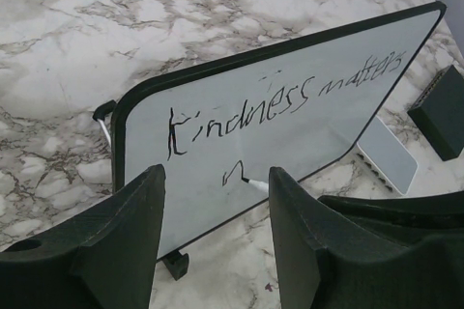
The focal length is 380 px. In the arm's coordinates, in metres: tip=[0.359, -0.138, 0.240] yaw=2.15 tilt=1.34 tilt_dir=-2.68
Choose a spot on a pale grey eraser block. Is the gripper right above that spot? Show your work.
Pale grey eraser block: at (386, 156)
Where the gripper would land: (108, 244)
Error right in the picture ≈ 0.339 m
Error up in the picture ≈ 0.131 m
Picture right, in the arm's axes = (cos(yaw), sin(yaw)) = (cos(2.15), sin(2.15)) = (-0.547, 0.837)
Picture up, in the arm's axes = (-sin(yaw), cos(yaw)) = (-0.837, -0.547)
Move = error right × picture right + error up × picture up = 0.339 × (-0.547, 0.837) + 0.131 × (-0.837, -0.547) = (-0.295, 0.212) m
Goal = tip + move = (0.359, -0.138) + (-0.295, 0.212) = (0.064, 0.074) m
Length of the move = √((-0.295)² + 0.212²) = 0.363 m
Lined up (within 0.02 m)? 0.363 ≥ 0.02, so no
